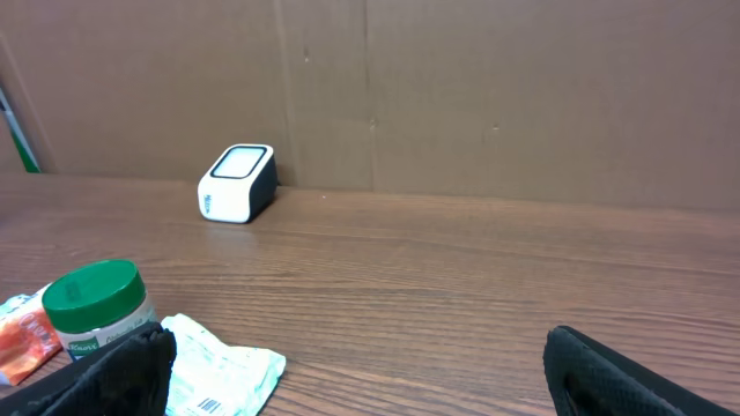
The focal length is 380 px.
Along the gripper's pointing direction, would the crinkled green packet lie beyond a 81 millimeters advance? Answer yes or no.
Yes
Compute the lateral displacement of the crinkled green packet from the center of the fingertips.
Left 114 millimeters
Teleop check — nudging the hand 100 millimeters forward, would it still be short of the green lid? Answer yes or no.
Yes
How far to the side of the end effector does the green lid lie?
Left 187 millimeters
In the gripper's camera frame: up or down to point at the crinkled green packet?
Down
